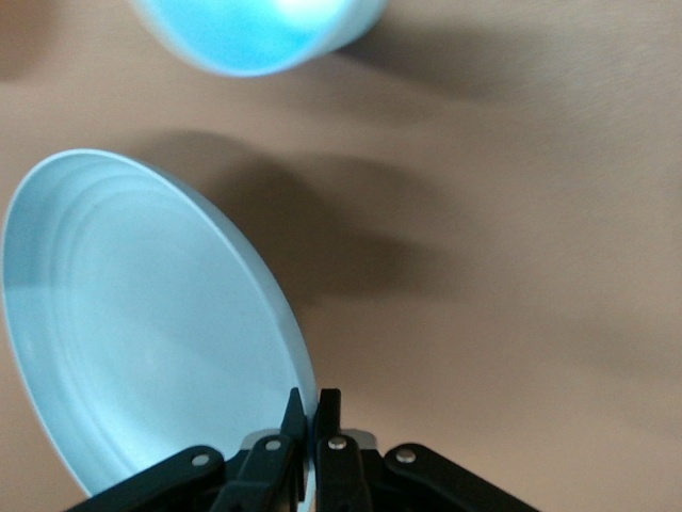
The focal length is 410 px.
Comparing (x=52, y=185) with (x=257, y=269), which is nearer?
(x=257, y=269)

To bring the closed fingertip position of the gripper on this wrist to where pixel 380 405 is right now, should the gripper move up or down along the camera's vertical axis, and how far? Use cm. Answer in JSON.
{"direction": "down", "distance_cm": 3.9}

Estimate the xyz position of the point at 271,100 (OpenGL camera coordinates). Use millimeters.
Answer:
(-37, 81, -211)

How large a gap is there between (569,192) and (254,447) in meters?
0.174

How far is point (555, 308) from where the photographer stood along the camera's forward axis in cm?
21.7

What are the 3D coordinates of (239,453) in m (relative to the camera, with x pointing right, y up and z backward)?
(-0.031, -0.058, -0.121)

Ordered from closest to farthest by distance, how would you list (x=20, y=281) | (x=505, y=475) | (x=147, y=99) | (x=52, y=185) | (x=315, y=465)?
(x=315, y=465) < (x=52, y=185) < (x=20, y=281) < (x=147, y=99) < (x=505, y=475)

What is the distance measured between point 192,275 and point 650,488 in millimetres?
289

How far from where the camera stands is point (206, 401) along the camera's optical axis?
7.27 inches

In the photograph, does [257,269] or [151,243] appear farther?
[151,243]

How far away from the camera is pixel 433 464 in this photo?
0.343ft

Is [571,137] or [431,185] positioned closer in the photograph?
[571,137]

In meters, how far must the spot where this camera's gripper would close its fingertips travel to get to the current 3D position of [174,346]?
0.070

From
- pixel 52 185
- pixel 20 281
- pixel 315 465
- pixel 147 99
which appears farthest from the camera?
pixel 147 99

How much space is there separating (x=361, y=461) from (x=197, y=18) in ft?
0.503

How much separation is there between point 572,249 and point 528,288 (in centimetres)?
3.0

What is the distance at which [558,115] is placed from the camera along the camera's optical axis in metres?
0.180

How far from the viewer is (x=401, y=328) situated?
246 millimetres

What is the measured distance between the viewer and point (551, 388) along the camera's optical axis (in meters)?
0.236

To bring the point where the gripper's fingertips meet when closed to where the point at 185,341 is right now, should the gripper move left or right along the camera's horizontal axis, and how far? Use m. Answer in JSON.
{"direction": "left", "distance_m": 0.058}

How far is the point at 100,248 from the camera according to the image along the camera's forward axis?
0.587ft

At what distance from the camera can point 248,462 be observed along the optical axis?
0.355 ft

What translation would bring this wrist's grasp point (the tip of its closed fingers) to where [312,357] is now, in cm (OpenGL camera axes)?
(-1.0, -0.6, -10.9)

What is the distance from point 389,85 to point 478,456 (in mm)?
236

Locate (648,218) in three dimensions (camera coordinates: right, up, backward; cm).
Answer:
(14.0, 1.8, -18.8)

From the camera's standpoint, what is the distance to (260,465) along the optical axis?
0.350 ft

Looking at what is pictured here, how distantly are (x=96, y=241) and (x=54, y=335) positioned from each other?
0.062 metres
